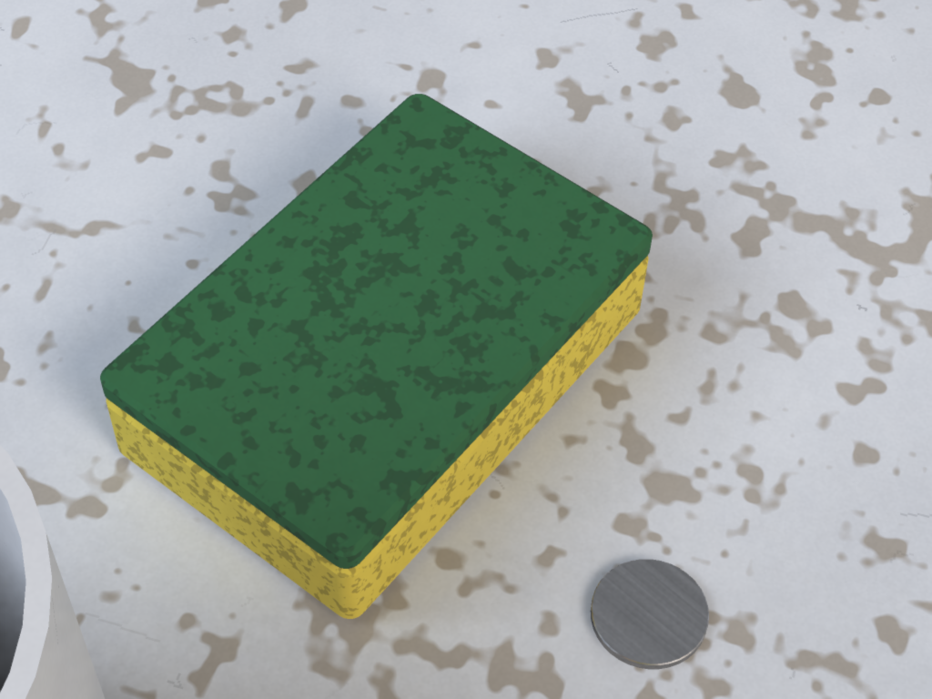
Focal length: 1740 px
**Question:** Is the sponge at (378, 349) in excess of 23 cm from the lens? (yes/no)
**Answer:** Yes

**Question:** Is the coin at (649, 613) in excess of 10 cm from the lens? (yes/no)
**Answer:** Yes

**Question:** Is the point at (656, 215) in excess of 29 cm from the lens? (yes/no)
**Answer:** Yes

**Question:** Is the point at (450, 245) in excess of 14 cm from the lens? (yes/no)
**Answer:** Yes

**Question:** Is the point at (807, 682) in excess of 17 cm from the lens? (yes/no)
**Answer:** Yes

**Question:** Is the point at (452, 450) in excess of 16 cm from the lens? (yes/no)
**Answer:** Yes

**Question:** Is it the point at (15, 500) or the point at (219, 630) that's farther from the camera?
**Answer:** The point at (219, 630)

